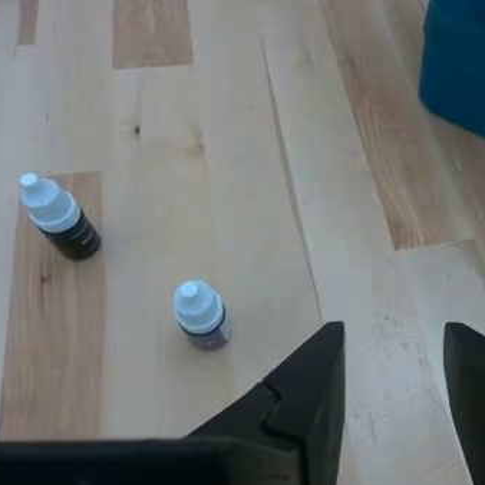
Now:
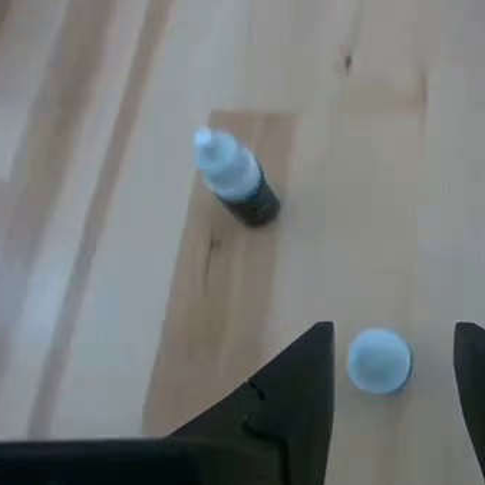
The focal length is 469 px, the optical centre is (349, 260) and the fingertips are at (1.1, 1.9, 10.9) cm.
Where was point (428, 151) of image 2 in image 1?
[212, 183]
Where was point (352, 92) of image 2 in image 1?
[145, 151]
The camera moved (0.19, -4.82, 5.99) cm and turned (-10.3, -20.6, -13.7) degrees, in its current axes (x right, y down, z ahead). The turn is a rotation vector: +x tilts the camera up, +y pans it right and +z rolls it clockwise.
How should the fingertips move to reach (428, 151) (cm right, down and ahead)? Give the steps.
Same point in image 1: (212, 183)
Lens distortion: small
Corrected for the turn = (212, 183) rotated by (10.3, 20.6, 13.7) degrees = (414, 86)
Parallax in y = 86 - 151 = -65 px
Pixels from centre = 86 - 260 = -174 px
Depth = (focal length × move down - pixels from centre × move ahead) / parallax = (469 × (-4.82) - (-174) × 5.99) / (-65) = (-2260.58 - (-1042.26)) / (-65) = -1218.32 / (-65) = 18.7 cm
Right of the camera = (x - centre x) × depth / focal length = (428 - 349) × 18.7 / 469 = 3.1 cm
Down from the camera = (y - centre y) × depth / focal length = (151 - 260) × 18.7 / 469 = -4.3 cm
From the fingertips = (right, down, depth) - fingertips = (3.1, -4.3, 18.7) - (1.1, 1.9, 10.9) = (2.0, -6.2, 7.8) cm
If I closed now, would that point be between the fingertips? no
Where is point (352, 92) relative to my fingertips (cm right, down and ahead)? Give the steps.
Same point in image 1: (145, 151)
Lens distortion: small
Corrected for the turn = (145, 151) rotated by (10.3, 20.6, 13.7) degrees = (358, 43)
Parallax in y = 43 - 92 = -49 px
Pixels from centre = 43 - 260 = -217 px
Depth = (focal length × move down - pixels from centre × move ahead) / parallax = (469 × (-4.82) - (-217) × 5.99) / (-49) = (-2260.58 - (-1299.83)) / (-49) = -960.75 / (-49) = 19.6 cm
Right of the camera = (x - centre x) × depth / focal length = (352 - 349) × 19.6 / 469 = 0.1 cm
Down from the camera = (y - centre y) × depth / focal length = (92 - 260) × 19.6 / 469 = -7.0 cm
From the fingertips = (right, down, depth) - fingertips = (0.1, -7.0, 19.6) - (1.1, 1.9, 10.9) = (-1.0, -8.9, 8.7) cm
If I closed now, would that point be between the fingertips? no
